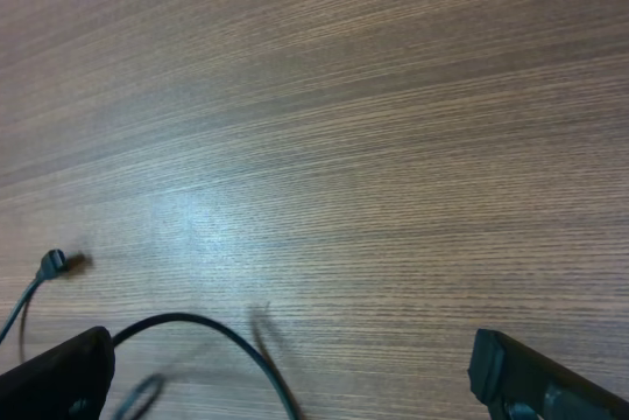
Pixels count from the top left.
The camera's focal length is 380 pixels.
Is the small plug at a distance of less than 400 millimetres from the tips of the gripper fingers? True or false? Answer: true
